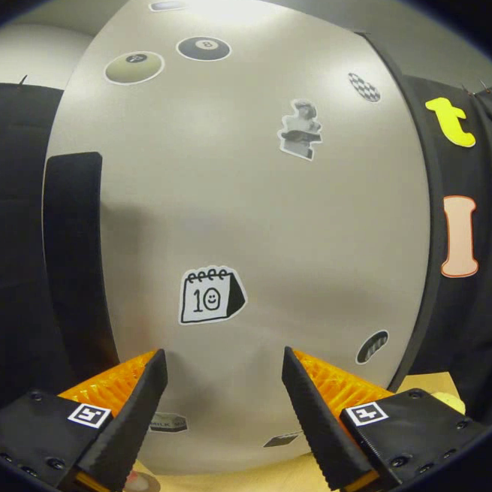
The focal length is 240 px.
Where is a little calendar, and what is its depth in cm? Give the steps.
Position in the image: (210, 296)
Edge pixels: (181, 297), (244, 290)
Size in pixels = sqrt((244 - 181)^2 + (297 - 290)^2) = 63 px
Actual size ≈ 4.3 cm
Distance from the camera = focal length * actual size / size in pixels = 240 * 4.3 / 63 = 16.4 cm
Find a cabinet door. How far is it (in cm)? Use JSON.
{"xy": [236, 227], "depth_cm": 15.7}
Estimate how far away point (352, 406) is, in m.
0.07
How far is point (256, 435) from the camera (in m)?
0.19
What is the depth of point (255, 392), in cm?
17.8
